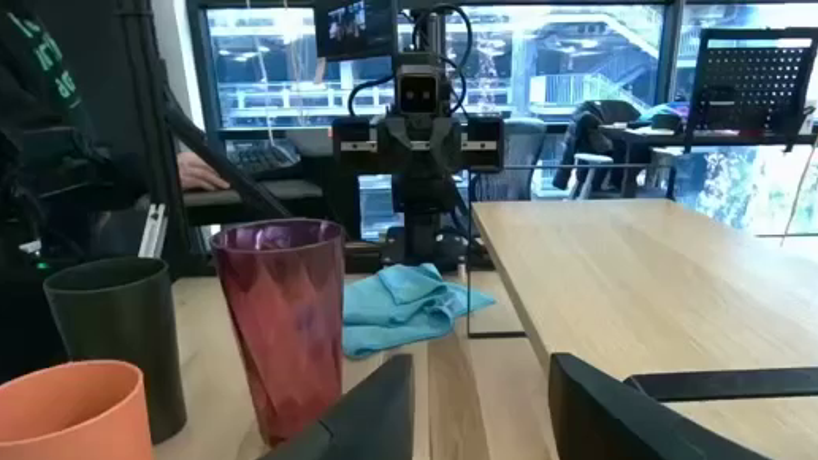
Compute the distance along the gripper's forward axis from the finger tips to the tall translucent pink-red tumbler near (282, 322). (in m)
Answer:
0.212 m
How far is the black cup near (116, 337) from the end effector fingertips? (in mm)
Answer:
330 mm
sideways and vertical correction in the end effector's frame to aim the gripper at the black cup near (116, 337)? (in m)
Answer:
left by 0.230 m, then down by 0.098 m
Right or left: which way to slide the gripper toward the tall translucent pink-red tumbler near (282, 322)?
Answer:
left
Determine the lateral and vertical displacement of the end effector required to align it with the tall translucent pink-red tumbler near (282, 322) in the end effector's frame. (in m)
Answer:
left by 0.114 m, then down by 0.085 m
